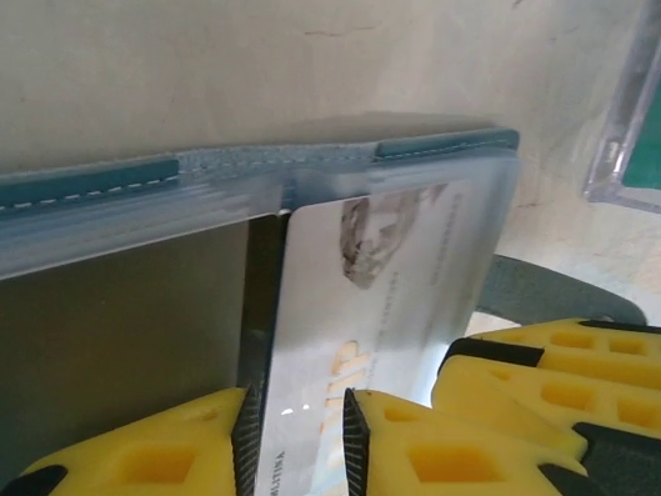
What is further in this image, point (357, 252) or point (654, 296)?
point (654, 296)

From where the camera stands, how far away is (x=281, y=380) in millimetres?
103

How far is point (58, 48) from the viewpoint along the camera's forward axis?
0.06 m

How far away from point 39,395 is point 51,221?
0.03m

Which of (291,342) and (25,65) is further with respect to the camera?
(291,342)

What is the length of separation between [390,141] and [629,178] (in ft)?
0.42

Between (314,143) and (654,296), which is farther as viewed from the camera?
(654,296)

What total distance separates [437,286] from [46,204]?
94 mm

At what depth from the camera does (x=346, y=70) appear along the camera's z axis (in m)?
0.09

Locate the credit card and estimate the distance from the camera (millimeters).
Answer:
[392, 290], 115 millimeters

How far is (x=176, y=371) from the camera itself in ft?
0.29

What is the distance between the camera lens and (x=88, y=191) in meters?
0.07

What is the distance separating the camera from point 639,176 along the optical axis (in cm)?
19.1

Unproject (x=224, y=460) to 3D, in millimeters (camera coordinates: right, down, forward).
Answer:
(-14, 28, 64)

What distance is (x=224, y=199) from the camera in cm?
7.6

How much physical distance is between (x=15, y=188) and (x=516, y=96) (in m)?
0.12

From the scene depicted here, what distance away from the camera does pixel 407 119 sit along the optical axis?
111 mm

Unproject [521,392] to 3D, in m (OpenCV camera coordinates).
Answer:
(0.039, 0.030, 0.105)
